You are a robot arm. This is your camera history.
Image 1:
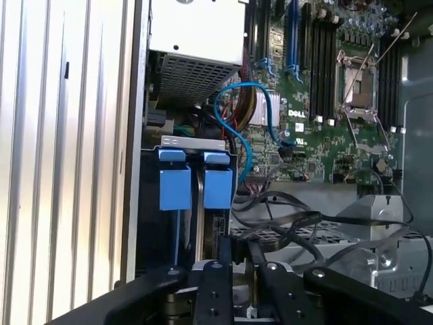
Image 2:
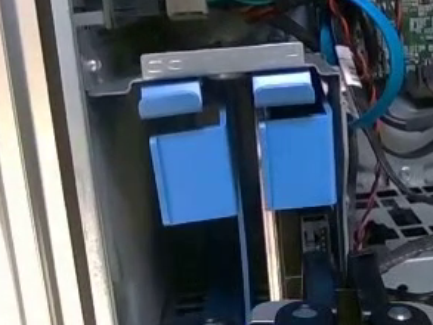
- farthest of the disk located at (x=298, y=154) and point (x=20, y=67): Point (x=20, y=67)
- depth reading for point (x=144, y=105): 0.157 m
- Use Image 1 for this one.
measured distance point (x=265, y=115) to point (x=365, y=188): 0.204 m
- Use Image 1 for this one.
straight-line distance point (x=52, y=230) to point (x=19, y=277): 0.056 m
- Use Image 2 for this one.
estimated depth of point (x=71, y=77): 0.149 m
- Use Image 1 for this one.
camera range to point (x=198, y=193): 0.187 m
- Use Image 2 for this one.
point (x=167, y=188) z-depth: 0.168 m
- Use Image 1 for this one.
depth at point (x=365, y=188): 0.409 m
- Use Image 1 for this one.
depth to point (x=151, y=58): 0.174 m
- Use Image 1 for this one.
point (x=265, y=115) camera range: 0.347 m
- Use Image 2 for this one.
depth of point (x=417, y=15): 0.282 m
